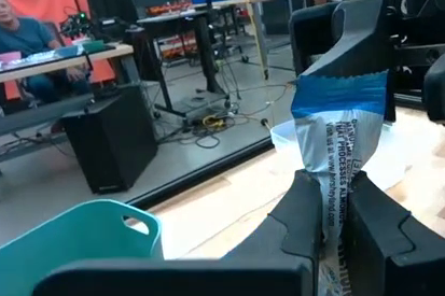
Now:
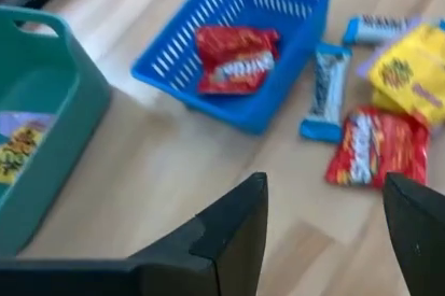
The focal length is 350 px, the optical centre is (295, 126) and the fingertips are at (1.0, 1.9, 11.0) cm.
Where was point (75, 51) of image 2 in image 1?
[156, 249]
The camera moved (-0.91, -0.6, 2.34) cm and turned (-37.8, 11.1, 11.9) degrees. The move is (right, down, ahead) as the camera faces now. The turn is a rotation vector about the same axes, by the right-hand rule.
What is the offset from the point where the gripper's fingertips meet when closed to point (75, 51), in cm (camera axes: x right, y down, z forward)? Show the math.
In image 1: (156, 249)
Lens distortion: small
Without the rotation = (156, 249) rotated by (37.8, -11.1, -11.9) degrees = (81, 47)
Shift in x = 81 - 75 = 6 px, too small to triangulate
Depth by eye: about 27.7 cm
Right of the camera = (x - centre x) * depth / focal length = (75 - 295) * 27.7 / 350 = -17.4 cm
Down from the camera = (y - centre y) * depth / focal length = (51 - 126) * 27.7 / 350 = -5.9 cm
Offset = (right, down, depth) - fingertips = (-17.4, -5.9, 27.7) - (1.0, 1.9, 11.0) = (-18.4, -7.8, 16.7) cm
Is that point where the fingertips would close? no
